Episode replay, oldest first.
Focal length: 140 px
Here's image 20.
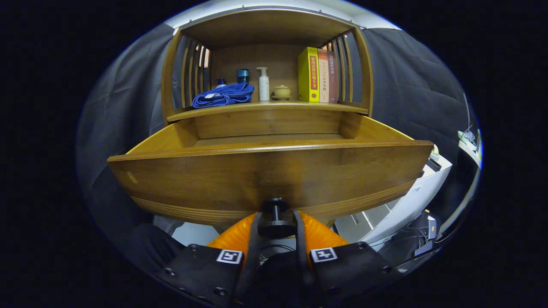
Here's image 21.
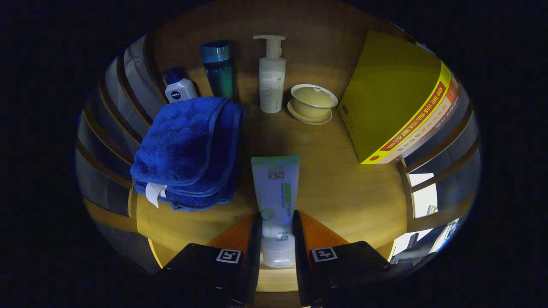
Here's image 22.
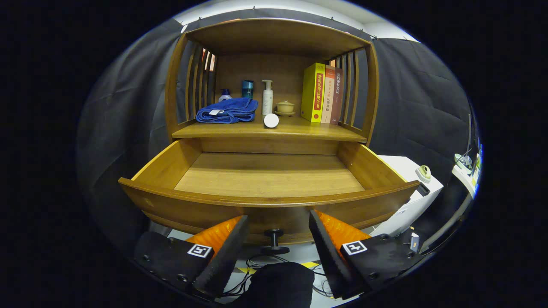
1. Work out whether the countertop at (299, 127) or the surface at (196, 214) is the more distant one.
The countertop at (299, 127).
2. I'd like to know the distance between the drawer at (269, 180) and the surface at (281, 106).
0.371 metres.
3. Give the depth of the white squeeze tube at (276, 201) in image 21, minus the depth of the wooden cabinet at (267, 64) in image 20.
-0.388 metres.
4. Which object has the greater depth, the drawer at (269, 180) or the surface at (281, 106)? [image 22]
The surface at (281, 106).
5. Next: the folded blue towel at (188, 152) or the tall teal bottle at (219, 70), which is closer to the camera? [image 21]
The folded blue towel.
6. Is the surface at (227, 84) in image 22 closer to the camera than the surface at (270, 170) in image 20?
No.
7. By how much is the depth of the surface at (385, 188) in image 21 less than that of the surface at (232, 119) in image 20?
0.212 metres.
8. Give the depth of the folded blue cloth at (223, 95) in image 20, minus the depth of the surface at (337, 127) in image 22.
-0.115 metres.
